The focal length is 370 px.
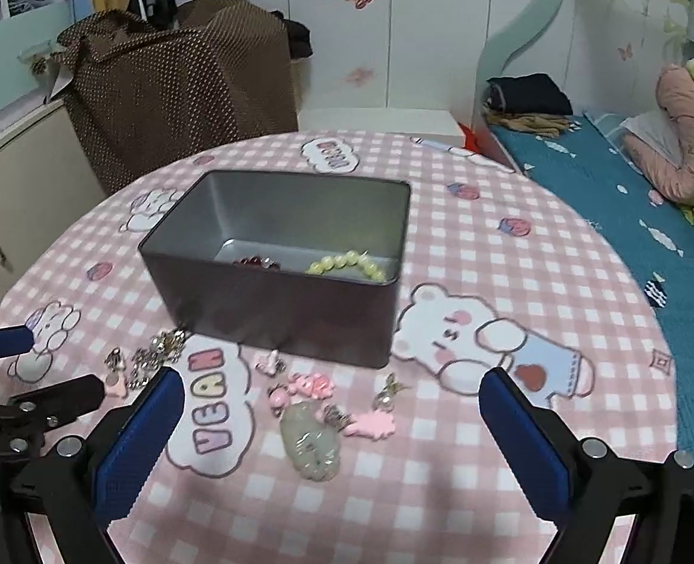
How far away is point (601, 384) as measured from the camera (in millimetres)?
184

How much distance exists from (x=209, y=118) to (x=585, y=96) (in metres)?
1.551

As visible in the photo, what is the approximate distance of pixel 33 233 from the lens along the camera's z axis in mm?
636

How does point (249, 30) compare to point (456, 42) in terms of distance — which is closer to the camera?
point (249, 30)

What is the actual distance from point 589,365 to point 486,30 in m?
1.460

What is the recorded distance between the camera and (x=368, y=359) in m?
0.200

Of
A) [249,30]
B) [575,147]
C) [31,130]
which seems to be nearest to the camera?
[31,130]

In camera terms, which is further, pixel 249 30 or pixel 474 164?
pixel 249 30

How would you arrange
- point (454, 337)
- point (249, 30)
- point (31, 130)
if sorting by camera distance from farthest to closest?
point (249, 30)
point (31, 130)
point (454, 337)

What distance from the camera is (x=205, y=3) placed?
3.102 ft

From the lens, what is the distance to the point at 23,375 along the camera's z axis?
187mm

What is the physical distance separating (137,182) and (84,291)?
18.3 centimetres

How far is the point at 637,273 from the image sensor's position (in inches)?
25.44

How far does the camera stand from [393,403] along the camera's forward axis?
188 millimetres

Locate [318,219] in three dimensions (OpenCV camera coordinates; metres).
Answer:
(-0.020, -0.044, 0.255)

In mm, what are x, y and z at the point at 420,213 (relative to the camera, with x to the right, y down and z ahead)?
(64, -59, 313)

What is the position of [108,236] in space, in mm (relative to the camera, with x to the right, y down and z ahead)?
(-231, -42, 302)

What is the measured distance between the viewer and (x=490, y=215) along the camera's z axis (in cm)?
31.1

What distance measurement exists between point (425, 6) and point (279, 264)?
1.377 m

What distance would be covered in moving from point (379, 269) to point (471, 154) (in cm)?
23.1

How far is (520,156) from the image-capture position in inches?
39.93

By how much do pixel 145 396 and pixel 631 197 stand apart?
126.2 centimetres

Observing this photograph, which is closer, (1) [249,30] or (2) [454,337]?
(2) [454,337]
